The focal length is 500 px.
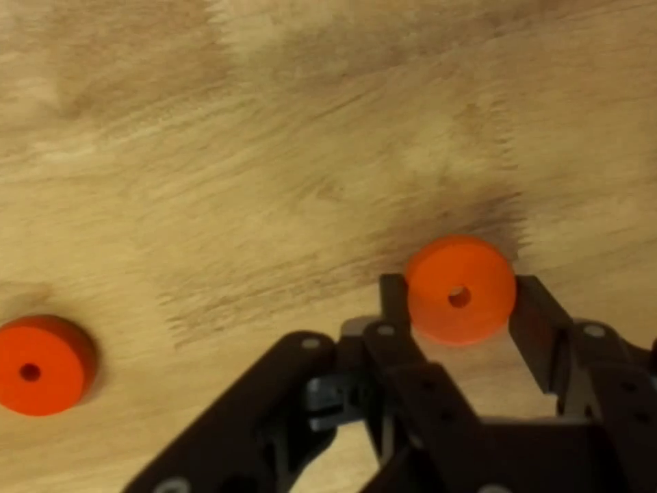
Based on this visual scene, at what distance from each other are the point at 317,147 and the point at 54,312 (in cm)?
11.1

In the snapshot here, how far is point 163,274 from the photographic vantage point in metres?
0.183

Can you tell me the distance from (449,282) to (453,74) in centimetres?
6.8

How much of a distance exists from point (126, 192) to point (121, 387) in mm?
75

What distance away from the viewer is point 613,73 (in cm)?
16.1

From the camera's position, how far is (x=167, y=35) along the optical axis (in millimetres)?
162

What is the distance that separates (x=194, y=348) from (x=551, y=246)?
0.137 m

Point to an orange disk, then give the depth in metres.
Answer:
[461, 263], 0.155 metres

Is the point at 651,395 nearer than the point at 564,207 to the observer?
Yes

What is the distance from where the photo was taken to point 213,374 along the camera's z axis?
194mm

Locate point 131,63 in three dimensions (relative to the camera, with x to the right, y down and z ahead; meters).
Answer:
(-0.062, -0.058, 0.164)

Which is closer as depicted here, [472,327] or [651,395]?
[651,395]

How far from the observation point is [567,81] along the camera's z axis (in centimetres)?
16.2

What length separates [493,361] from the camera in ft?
0.623

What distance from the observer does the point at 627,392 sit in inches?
3.58

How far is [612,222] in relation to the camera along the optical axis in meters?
0.174

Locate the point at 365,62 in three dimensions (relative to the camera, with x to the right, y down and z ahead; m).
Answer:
(0.012, -0.059, 0.162)

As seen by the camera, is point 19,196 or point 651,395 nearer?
point 651,395
